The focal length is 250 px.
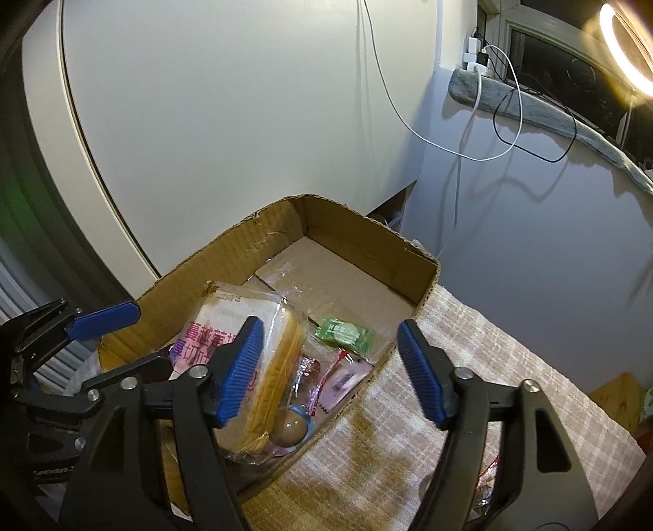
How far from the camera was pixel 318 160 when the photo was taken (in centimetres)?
34.6

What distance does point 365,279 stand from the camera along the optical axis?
0.251 metres

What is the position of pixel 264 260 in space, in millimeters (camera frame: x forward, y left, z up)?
(265, 68, -3)

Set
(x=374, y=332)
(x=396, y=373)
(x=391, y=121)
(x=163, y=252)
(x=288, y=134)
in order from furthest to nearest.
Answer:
(x=391, y=121), (x=288, y=134), (x=163, y=252), (x=374, y=332), (x=396, y=373)

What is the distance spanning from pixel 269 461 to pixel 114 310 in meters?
0.150

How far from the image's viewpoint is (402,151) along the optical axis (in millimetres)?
502

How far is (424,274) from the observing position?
0.200 metres

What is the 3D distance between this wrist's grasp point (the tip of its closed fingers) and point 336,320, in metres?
0.088

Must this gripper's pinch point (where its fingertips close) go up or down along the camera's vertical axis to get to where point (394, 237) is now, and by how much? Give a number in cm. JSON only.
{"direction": "up", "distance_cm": 5.4}

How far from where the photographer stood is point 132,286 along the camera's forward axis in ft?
0.699

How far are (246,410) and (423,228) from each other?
0.711 m

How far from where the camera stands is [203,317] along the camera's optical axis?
0.516 ft

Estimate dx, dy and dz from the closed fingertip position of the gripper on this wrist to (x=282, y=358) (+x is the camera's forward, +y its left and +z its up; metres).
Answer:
(0.011, 0.028, -0.023)

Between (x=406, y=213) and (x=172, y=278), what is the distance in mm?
683

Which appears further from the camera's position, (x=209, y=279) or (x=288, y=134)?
(x=288, y=134)

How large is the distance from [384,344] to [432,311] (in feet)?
0.208

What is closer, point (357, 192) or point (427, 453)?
point (427, 453)

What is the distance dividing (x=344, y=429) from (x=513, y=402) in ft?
0.461

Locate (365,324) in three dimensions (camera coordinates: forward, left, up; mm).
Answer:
(217, -33, -58)

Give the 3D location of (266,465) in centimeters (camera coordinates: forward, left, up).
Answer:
(13.3, 4.5, -15.2)

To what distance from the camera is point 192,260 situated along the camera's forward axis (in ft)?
0.658

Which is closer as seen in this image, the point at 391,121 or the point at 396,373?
the point at 396,373

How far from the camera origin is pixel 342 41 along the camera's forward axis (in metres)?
0.241

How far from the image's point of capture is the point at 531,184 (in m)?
0.403

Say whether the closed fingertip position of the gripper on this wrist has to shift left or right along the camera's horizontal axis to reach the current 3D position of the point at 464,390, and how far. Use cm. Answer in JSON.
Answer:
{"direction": "right", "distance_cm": 4.1}

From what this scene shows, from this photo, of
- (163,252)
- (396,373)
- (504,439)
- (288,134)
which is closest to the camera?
(504,439)

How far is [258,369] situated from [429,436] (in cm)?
14.3
